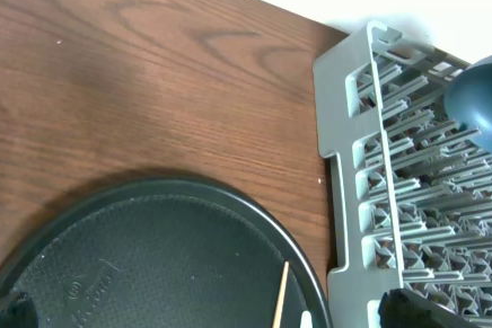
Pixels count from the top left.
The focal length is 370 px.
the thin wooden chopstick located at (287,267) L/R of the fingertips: Right.
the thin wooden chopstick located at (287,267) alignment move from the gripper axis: Right 8.9 cm, down 20.7 cm.
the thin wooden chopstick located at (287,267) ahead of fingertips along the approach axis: 26.7 cm.
